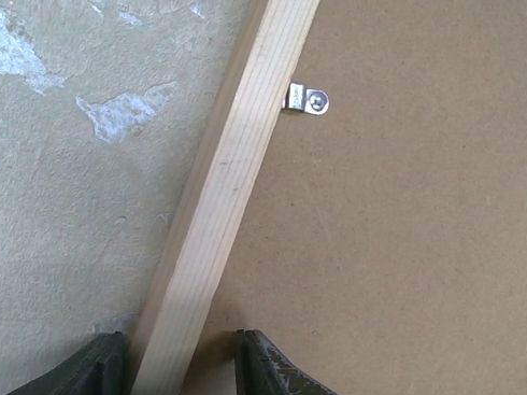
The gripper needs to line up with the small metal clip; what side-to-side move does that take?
Right: 4.0 cm
